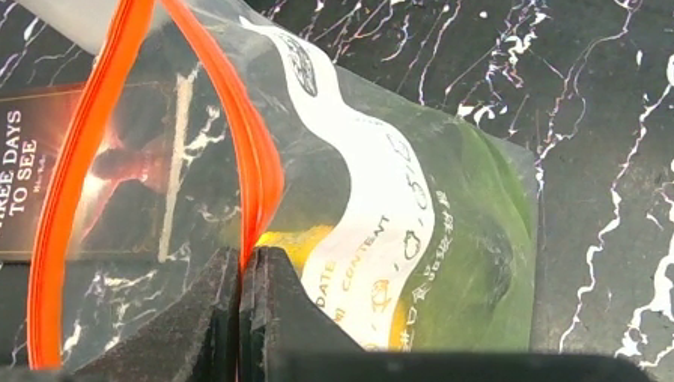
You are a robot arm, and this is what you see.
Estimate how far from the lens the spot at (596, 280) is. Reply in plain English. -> From the viewpoint of this photo, the spot at (596, 280) is 377 mm away.
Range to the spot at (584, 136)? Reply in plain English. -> From where the picture was taken, the spot at (584, 136) is about 408 mm away.
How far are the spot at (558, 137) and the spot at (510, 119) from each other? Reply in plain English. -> distance from the spot at (558, 137) to the spot at (510, 119) is roughly 31 mm
